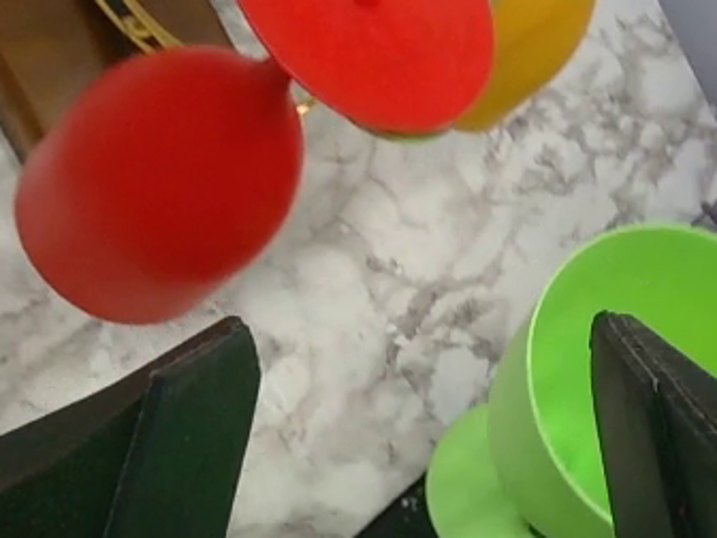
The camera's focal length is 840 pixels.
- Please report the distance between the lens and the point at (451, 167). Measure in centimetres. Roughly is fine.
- 58 centimetres
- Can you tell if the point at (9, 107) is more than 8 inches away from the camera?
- yep
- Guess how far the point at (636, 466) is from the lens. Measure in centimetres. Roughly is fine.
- 11 centimetres
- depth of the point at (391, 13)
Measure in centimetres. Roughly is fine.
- 19 centimetres
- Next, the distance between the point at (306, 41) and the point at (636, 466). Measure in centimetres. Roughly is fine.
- 11 centimetres
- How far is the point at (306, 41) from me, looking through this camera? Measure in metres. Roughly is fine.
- 0.18 metres
